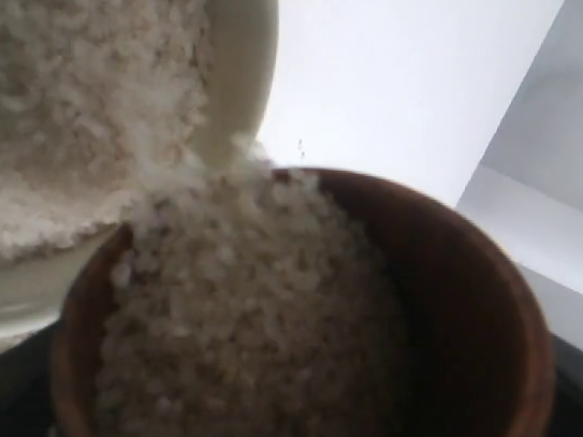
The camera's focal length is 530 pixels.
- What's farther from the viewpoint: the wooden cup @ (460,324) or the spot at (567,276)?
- the spot at (567,276)
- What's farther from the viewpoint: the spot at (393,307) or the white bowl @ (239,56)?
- the white bowl @ (239,56)
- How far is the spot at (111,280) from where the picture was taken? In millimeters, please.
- 89 millimeters
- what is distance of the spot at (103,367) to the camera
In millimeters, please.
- 85 millimeters
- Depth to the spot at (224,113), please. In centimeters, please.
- 15.8 centimeters
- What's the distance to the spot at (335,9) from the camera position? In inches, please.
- 9.7 inches
